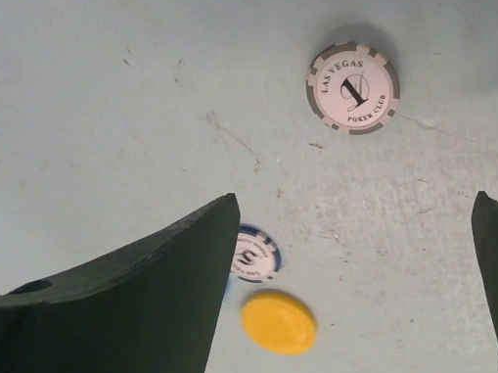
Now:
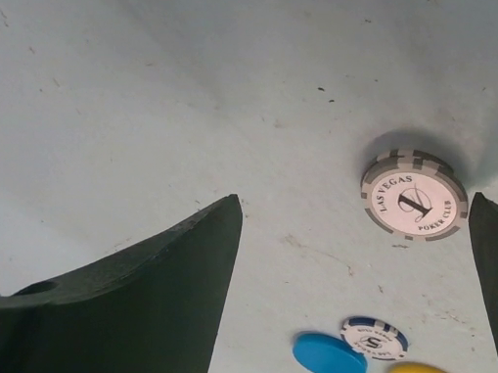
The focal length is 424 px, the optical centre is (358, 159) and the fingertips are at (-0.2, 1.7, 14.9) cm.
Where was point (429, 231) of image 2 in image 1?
[355, 123]
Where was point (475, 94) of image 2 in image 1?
[431, 7]
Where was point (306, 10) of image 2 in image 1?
out of view
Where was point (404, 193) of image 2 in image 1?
[350, 78]
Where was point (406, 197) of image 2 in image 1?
[350, 82]
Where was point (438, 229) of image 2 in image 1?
[364, 123]
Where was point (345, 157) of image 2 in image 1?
[305, 36]
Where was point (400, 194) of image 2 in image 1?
[346, 78]
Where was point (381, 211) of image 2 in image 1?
[321, 92]
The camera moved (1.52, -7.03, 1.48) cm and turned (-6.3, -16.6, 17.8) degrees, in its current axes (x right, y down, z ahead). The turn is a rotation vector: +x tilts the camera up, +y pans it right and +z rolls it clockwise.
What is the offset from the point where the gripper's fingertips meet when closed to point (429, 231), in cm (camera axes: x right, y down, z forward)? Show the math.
In image 1: (355, 123)
Lens distortion: small
Corrected for the turn = (355, 123) rotated by (6.3, 16.6, -17.8) degrees = (461, 57)
Parallax in y = 57 - 231 = -174 px
Pixels from centre = 57 - 159 = -102 px
Depth = (focal length * move down - pixels from centre * move ahead) / parallax = (424 * (-7.03) - (-102) * 1.48) / (-174) = (-2980.72 - (-150.96)) / (-174) = -2829.76 / (-174) = 16.3 cm
Right of the camera = (x - centre x) * depth / focal length = (429 - 358) * 16.3 / 424 = 2.7 cm
Down from the camera = (y - centre y) * depth / focal length = (231 - 159) * 16.3 / 424 = 2.8 cm
From the fingertips = (right, down, depth) - fingertips = (2.7, 2.8, 16.3) - (-0.2, 1.7, 14.9) = (2.9, 1.1, 1.4) cm
Between the fingers? maybe
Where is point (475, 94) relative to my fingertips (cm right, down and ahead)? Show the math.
In image 1: (431, 7)
Lens distortion: small
Corrected for the turn = (431, 7) rotated by (6.3, 16.6, -17.8) degrees = (506, -101)
Parallax in y = -101 - 94 = -195 px
Pixels from centre = -101 - 159 = -260 px
Depth = (focal length * move down - pixels from centre * move ahead) / parallax = (424 * (-7.03) - (-260) * 1.48) / (-195) = (-2980.72 - (-384.8)) / (-195) = -2595.92 / (-195) = 13.3 cm
Right of the camera = (x - centre x) * depth / focal length = (475 - 358) * 13.3 / 424 = 3.7 cm
Down from the camera = (y - centre y) * depth / focal length = (94 - 159) * 13.3 / 424 = -2.0 cm
From the fingertips = (right, down, depth) - fingertips = (3.7, -2.0, 13.3) - (-0.2, 1.7, 14.9) = (3.9, -3.7, -1.6) cm
Between the fingers? no
